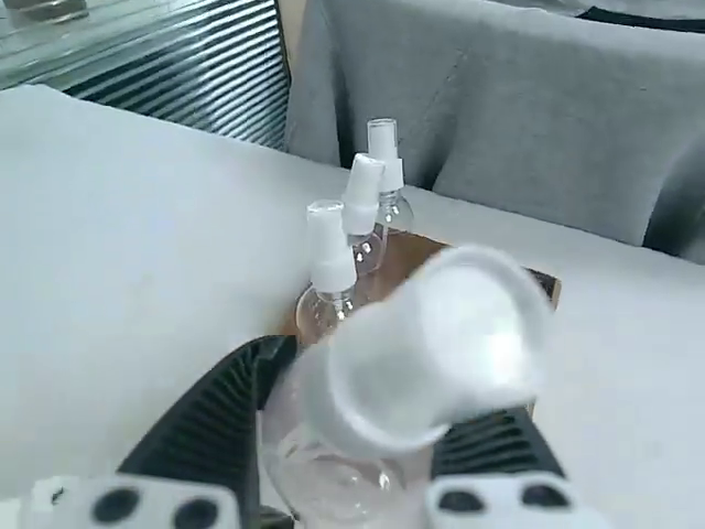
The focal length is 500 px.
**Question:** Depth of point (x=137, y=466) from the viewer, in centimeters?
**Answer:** It's about 7.8 cm away.

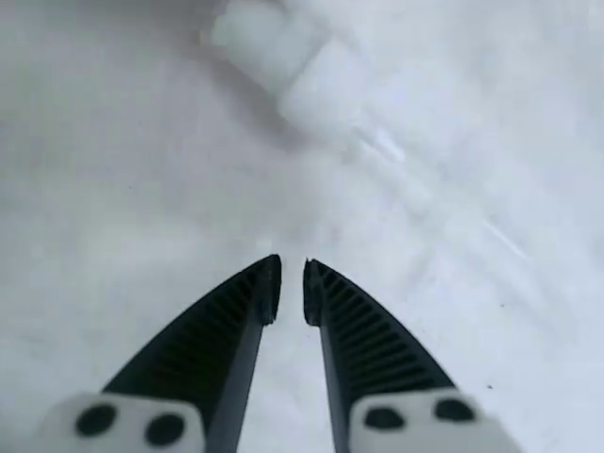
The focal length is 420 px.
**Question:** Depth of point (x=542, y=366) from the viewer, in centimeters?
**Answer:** It's about 15.3 cm away.

